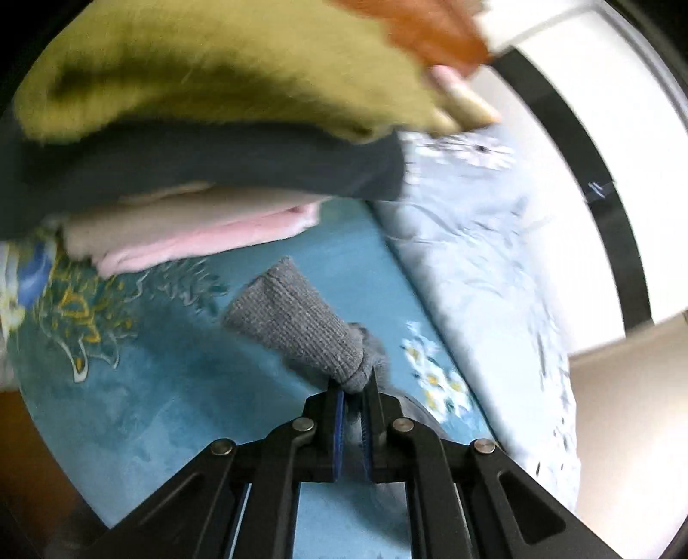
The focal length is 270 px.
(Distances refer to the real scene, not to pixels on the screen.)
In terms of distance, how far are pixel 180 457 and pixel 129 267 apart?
20.6 centimetres

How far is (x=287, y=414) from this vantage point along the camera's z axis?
0.28 m

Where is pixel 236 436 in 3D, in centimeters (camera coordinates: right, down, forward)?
(-11.9, 15.1, 23.5)

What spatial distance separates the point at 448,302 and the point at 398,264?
0.420 feet

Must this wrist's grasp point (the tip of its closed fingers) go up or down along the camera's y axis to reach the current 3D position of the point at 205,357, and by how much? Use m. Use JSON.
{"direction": "down", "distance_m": 0.032}

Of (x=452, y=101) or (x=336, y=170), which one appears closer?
(x=336, y=170)

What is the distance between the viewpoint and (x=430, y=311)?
508mm

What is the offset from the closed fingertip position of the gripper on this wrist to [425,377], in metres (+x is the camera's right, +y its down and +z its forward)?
(0.140, 0.114, 0.317)

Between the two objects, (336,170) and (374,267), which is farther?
(374,267)

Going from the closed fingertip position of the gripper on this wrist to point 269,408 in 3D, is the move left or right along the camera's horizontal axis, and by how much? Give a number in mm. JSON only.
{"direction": "left", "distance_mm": 88}

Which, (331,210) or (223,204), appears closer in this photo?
(223,204)

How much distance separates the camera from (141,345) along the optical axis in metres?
0.20

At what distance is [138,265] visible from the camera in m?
0.22

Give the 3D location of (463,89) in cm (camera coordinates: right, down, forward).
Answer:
(47.7, -84.7, 76.8)

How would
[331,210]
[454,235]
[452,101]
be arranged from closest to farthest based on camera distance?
[331,210] < [454,235] < [452,101]

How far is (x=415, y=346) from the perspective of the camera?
0.46 metres

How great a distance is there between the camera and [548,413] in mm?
764

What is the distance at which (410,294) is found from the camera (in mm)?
493

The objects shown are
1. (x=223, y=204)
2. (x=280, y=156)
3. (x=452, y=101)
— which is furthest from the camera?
(x=452, y=101)

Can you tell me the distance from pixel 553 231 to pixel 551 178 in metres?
0.32

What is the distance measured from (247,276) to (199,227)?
0.09m

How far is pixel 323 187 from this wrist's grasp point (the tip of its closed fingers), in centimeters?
15.6

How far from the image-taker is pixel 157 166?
0.12 metres

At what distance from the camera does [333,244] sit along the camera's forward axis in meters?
0.41

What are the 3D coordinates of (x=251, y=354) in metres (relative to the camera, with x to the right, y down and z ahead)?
(-0.109, 0.067, 0.281)

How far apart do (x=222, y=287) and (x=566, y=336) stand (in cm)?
195.6

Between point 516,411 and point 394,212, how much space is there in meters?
0.63
